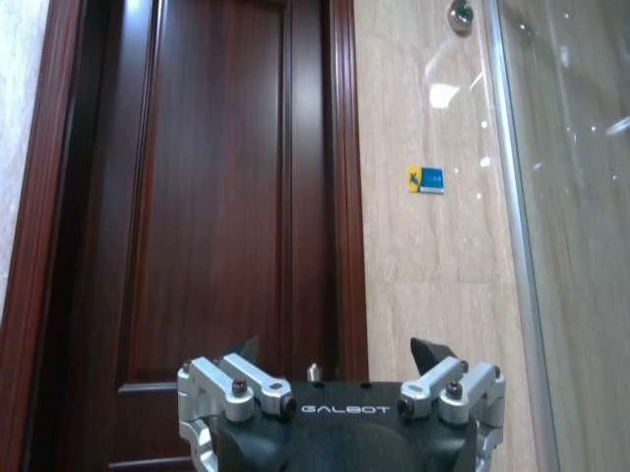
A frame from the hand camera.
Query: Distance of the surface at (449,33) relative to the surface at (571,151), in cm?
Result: 52.7 centimetres.
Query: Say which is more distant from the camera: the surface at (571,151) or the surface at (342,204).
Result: The surface at (571,151).
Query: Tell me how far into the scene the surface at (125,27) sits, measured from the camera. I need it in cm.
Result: 96.0 centimetres.
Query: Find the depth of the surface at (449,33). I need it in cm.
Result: 109.5 centimetres.
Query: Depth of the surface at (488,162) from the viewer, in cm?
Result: 103.1 centimetres.
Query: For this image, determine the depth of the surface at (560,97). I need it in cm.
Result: 115.8 centimetres.
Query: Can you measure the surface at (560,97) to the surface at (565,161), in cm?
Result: 19.2 centimetres.
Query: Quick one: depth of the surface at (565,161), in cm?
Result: 110.3 centimetres.
